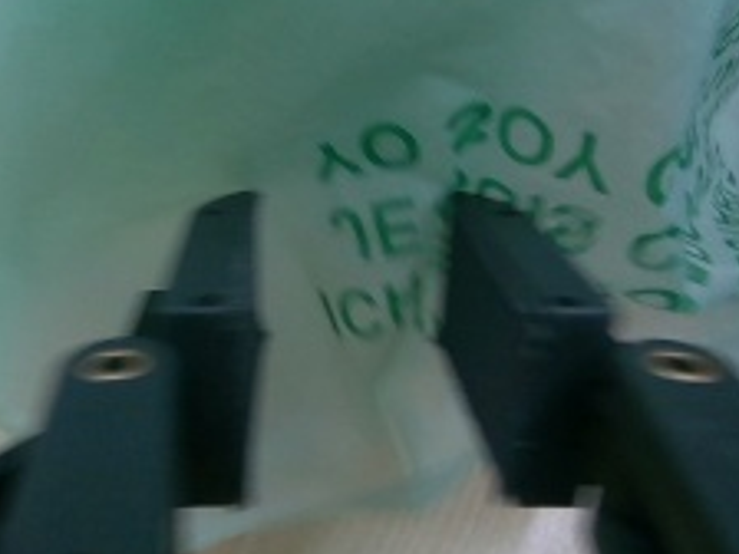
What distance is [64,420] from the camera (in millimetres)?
63

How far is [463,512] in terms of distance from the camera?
0.187 meters

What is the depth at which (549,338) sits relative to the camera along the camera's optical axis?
79mm

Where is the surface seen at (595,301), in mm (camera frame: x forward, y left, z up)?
(81, -24, -3)

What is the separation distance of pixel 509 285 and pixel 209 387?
0.036 m

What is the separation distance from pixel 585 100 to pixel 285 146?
0.137 feet

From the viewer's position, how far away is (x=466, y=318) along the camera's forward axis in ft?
0.313

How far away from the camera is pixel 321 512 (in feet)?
0.578

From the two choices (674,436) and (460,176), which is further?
(460,176)

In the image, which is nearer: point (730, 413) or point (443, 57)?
point (730, 413)

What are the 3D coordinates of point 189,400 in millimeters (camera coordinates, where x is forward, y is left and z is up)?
(77, 20, -13)

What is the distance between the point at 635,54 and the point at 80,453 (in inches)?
3.16

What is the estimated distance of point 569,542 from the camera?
190 mm

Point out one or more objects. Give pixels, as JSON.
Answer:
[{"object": "bag", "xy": [94, 47]}]

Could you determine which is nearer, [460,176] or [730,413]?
[730,413]

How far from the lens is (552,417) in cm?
8.2

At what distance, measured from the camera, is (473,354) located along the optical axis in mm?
93
